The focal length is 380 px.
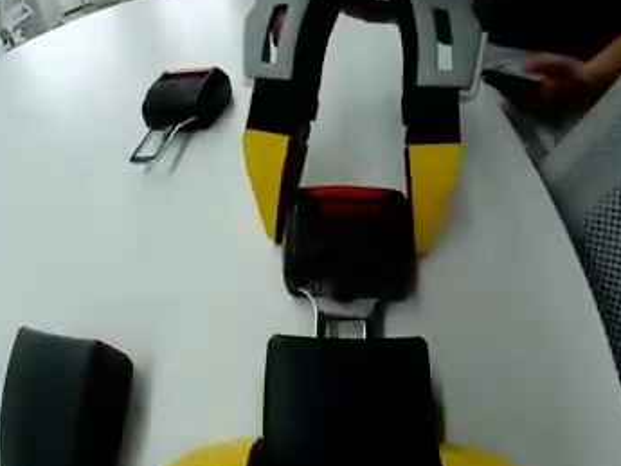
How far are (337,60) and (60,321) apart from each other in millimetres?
257

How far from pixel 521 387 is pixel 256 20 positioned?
188mm

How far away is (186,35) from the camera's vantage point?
34.0cm

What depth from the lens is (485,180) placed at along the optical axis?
0.627 feet

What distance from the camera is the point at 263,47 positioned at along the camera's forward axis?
0.148 m

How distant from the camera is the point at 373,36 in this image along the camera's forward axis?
304 millimetres

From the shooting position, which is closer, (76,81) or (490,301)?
(490,301)

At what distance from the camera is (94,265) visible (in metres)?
0.174

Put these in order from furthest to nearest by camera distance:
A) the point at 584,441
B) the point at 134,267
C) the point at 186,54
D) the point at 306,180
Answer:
the point at 186,54
the point at 306,180
the point at 134,267
the point at 584,441

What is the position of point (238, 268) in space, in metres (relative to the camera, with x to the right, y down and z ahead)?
(-0.032, 0.016, 0.167)

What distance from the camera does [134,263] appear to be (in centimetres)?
17.2

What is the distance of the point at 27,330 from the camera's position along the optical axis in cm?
12.0

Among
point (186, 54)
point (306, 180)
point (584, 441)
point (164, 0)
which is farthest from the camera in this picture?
point (164, 0)

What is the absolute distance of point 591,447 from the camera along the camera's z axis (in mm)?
104

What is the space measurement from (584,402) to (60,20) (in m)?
4.649

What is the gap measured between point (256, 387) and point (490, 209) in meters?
0.140

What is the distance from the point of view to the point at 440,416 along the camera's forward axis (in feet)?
0.402

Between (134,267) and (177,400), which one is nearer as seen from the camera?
(177,400)

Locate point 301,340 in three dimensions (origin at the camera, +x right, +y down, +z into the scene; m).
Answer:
(-0.003, 0.032, 0.110)

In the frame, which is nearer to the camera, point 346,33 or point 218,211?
point 218,211

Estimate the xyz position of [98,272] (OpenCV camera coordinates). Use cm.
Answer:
(-10.8, 1.8, 17.1)

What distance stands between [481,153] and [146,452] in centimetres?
22.6

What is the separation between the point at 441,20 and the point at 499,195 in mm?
99
